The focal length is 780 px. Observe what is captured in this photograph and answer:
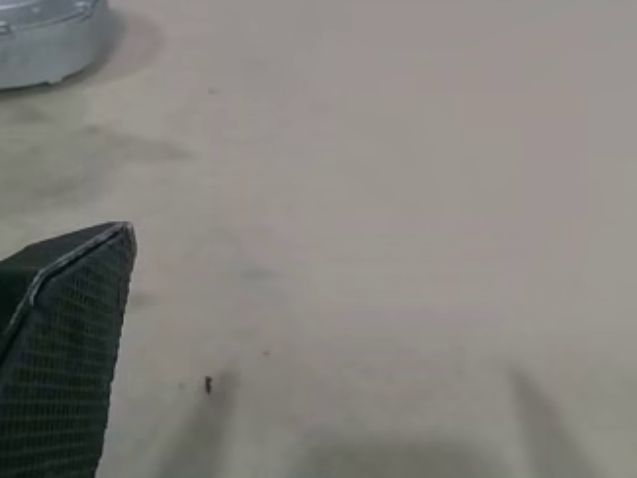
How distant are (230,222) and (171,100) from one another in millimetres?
86

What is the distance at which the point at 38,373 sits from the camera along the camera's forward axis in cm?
7.3

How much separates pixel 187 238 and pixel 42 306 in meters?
0.18

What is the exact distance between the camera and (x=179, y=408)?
19.7cm

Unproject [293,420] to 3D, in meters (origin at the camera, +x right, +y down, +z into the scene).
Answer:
(-0.006, 0.045, 0.196)

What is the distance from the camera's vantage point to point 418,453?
190mm

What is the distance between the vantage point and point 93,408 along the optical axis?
0.09 metres

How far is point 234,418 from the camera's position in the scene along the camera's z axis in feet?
0.64

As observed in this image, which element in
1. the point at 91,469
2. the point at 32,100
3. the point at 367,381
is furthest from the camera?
the point at 32,100

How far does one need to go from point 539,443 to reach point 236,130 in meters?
0.17

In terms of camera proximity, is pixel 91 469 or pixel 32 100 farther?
pixel 32 100

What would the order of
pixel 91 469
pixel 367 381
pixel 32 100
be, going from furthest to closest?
pixel 32 100, pixel 367 381, pixel 91 469

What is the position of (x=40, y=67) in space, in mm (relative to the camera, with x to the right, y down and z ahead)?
(-111, -69, 307)

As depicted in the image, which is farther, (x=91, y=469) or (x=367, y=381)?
(x=367, y=381)

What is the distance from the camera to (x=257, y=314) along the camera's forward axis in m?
0.22

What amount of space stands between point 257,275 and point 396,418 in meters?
0.06

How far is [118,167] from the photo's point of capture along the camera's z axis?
27.8 cm

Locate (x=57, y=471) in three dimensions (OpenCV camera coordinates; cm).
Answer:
(-2.6, 2.3, 7.8)

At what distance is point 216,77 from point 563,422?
21.1 centimetres

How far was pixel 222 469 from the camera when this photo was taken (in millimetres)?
184

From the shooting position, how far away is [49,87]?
1.045 feet

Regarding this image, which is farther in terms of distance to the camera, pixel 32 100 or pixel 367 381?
pixel 32 100

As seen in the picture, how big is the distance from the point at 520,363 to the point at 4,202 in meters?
0.17
